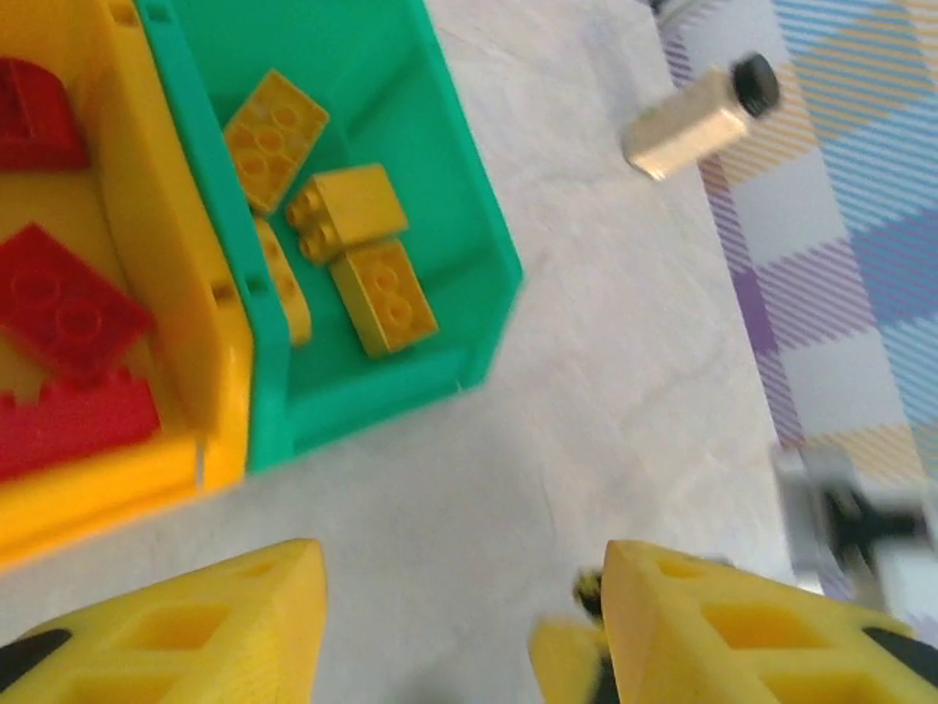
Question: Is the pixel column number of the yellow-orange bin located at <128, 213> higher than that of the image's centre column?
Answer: no

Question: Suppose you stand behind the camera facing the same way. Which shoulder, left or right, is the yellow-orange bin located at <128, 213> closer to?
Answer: left

